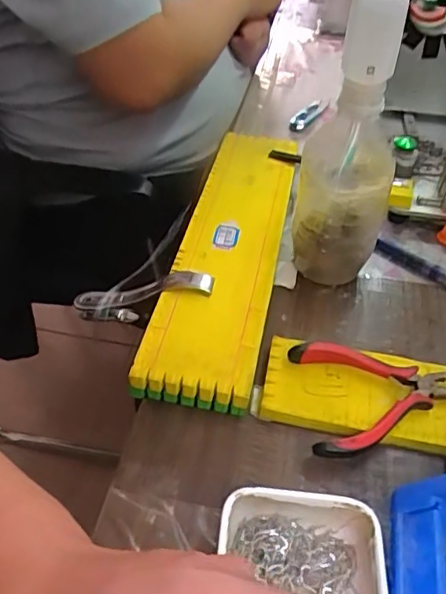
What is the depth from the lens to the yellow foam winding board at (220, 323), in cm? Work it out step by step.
Opposite edges: (237, 133), (183, 404)
Physical size across the line of sight ≈ 24.3 cm
Size in the image = √((237 - 183)² + (404 - 133)²) = 276 px
Focal length ≈ 560 px
Distance = focal length × physical size / size in the image = 560 × 24.3 / 276 = 49.3 cm
